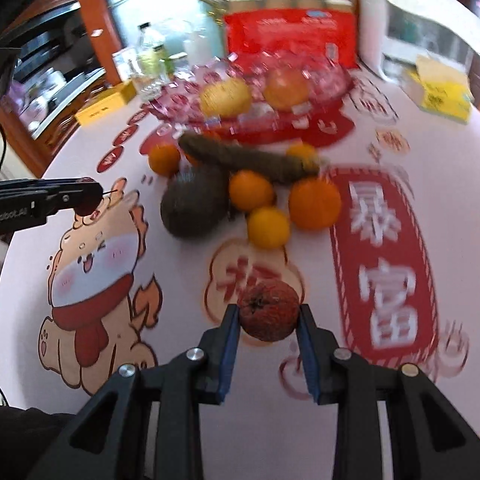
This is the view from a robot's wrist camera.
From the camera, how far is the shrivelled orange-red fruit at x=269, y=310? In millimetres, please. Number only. 104
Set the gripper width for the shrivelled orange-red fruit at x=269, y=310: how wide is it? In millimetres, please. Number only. 30
